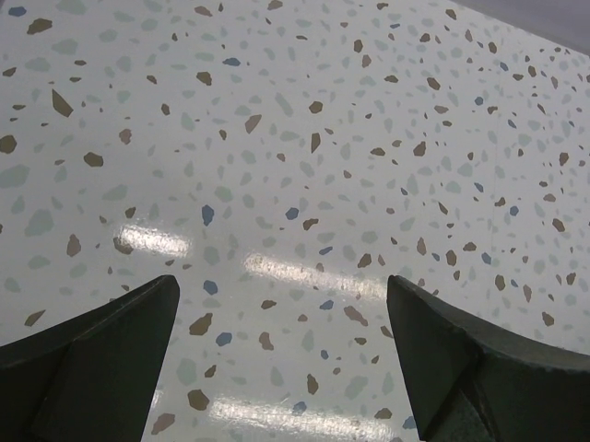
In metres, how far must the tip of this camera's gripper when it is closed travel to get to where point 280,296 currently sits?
0.225

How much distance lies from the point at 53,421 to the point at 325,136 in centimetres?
38.4

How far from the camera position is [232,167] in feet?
1.265

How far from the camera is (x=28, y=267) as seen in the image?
1.047ft

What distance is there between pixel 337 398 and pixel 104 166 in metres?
0.328

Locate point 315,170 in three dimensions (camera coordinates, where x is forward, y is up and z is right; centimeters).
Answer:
(40.8, 6.0, 1.7)

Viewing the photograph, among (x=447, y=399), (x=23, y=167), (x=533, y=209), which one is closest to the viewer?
(x=447, y=399)

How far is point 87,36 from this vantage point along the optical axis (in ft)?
1.243

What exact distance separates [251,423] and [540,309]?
14.43 inches

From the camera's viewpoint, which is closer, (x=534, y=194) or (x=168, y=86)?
(x=168, y=86)

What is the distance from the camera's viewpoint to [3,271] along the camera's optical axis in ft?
1.030

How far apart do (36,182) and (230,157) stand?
0.185 meters

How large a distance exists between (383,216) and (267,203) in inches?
5.33

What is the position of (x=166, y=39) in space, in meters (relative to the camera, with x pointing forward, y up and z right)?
(0.400, 0.208, -0.151)

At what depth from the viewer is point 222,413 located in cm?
33.0

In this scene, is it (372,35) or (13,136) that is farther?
(372,35)

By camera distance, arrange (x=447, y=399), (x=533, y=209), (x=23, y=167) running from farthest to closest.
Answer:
(x=533, y=209) > (x=23, y=167) > (x=447, y=399)

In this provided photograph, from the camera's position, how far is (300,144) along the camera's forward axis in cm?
41.0

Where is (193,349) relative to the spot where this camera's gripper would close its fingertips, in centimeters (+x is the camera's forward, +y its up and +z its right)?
(18.9, -9.4, -9.3)

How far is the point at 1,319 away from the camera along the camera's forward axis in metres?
0.306

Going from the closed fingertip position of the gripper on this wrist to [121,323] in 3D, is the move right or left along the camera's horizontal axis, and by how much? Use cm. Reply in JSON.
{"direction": "left", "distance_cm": 4.2}

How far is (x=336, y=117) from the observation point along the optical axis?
430mm

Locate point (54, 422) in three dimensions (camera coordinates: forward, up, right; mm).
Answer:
(73, -41, -50)

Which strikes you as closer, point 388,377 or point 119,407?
point 119,407

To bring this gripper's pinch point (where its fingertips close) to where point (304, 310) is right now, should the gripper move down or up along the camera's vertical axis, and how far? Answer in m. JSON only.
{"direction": "down", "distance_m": 0.065}

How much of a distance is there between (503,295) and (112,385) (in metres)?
0.449

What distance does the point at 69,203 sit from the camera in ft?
1.112
